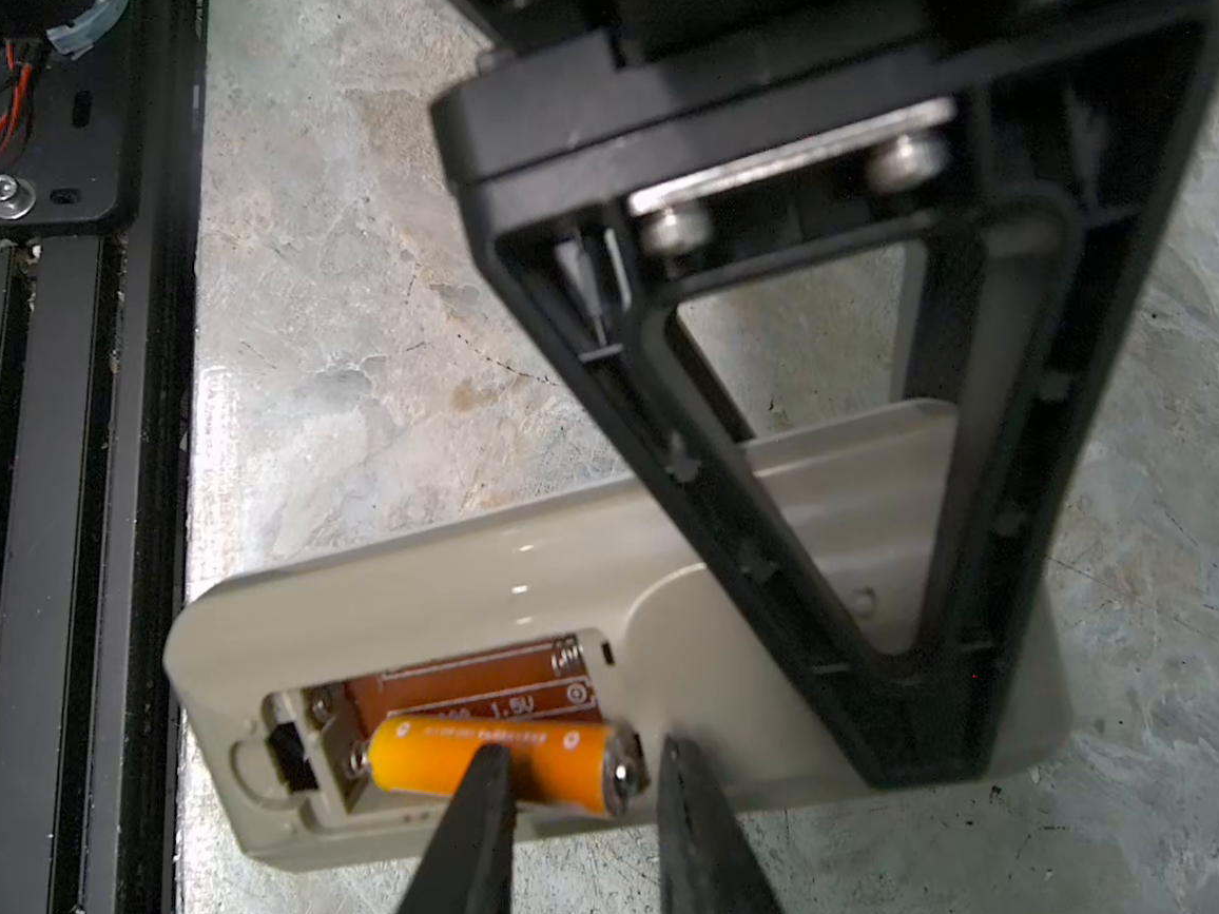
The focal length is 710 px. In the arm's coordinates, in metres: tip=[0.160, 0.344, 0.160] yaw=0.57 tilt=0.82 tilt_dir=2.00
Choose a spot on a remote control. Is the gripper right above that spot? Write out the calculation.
Remote control: pixel (525, 586)
Going straight down, the gripper lands at: (568, 777)
Error right in the image ≈ -0.007 m
Error up in the image ≈ 0.023 m
Image right, in the arm's axes = (cos(yaw), sin(yaw)) = (cos(0.57), sin(0.57)) = (0.842, 0.540)
Image up, in the arm's axes = (-sin(yaw), cos(yaw)) = (-0.540, 0.842)
Move = error right * image right + error up * image up = -0.007 * (0.842, 0.540) + 0.023 * (-0.540, 0.842) = (-0.018, 0.016) m
Goal = tip + move = (0.160, 0.344) + (-0.018, 0.016) = (0.142, 0.360) m
Distance to move = sqrt((-0.018)^2 + 0.016^2) = 0.024 m
Lined up (within 0.02 m)? 0.024 >= 0.02, so no
